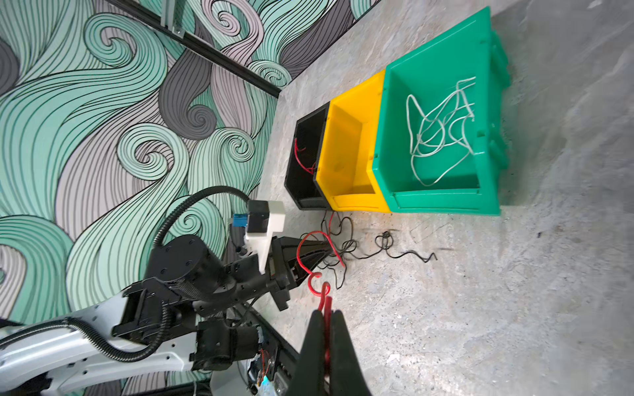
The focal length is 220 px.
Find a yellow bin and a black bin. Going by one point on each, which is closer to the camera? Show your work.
Yellow bin: pixel (346, 180), depth ≈ 40.3 cm
Black bin: pixel (300, 183), depth ≈ 48.7 cm
Comparison: 40.3 < 48.7
Closer: yellow bin
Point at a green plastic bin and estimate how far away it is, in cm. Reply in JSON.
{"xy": [463, 54], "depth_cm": 24.9}
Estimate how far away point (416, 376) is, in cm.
25.6
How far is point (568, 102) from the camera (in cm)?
20.9
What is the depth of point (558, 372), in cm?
17.6
